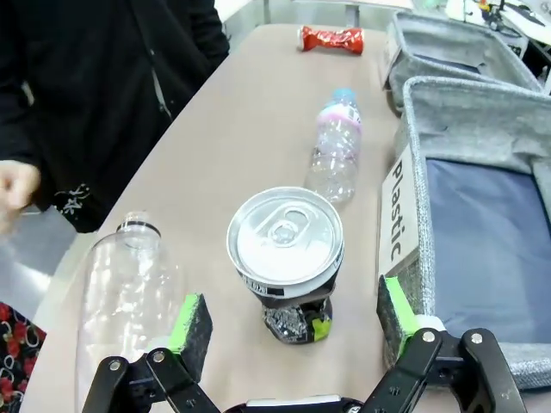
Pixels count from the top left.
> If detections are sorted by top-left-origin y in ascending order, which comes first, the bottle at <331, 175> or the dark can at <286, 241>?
the bottle
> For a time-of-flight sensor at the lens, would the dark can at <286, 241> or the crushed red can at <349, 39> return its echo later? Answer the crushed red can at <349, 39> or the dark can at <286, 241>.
the crushed red can
